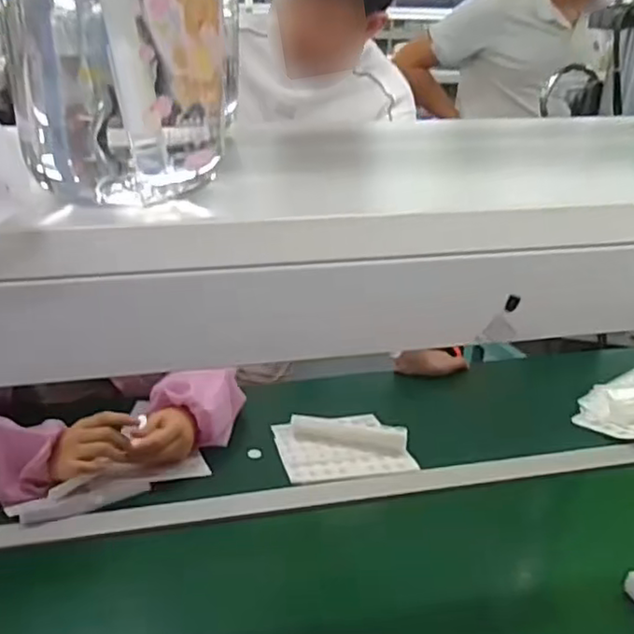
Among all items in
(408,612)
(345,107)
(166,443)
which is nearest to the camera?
(408,612)

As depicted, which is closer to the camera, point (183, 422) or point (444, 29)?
point (183, 422)

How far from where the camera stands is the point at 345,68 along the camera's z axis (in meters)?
1.131

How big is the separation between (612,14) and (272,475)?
974 mm

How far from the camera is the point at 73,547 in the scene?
74.9cm

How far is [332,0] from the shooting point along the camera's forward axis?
40.05 inches

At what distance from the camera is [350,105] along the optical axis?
111.1 centimetres

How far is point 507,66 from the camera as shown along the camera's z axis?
1.707 meters

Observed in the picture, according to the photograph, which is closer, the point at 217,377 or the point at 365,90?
the point at 217,377

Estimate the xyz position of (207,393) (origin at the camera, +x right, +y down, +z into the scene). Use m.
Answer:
(-0.154, 0.107, 0.871)

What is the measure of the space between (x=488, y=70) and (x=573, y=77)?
390mm

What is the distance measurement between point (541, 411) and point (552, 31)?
1092mm

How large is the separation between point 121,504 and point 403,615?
13.97 inches

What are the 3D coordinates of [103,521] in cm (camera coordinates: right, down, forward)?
(-26.0, 24.9, 73.8)

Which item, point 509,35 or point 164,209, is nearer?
point 164,209

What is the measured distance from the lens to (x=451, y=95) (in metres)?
1.822

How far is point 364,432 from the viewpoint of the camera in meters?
0.889

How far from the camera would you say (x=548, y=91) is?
4.563 feet

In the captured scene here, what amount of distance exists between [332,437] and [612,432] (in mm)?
409

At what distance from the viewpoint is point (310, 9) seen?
40.97 inches

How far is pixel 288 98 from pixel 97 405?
0.616 m

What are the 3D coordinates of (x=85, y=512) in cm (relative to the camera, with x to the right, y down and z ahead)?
(-28.0, 23.6, 73.1)

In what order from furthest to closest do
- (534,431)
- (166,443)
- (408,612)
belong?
(534,431) → (166,443) → (408,612)
